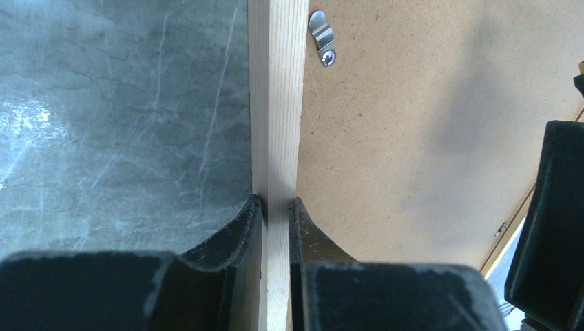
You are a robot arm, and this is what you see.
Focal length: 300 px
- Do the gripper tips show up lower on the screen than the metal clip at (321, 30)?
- Yes.
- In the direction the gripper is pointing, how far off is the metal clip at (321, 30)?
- The forward offset of the metal clip at (321, 30) from the gripper's fingertips along the tool axis is 1.3 inches.
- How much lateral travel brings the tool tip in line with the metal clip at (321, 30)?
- Seen from the wrist camera, the metal clip at (321, 30) is offset from the fingertips by 0.7 inches right.
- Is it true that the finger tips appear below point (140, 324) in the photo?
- No.
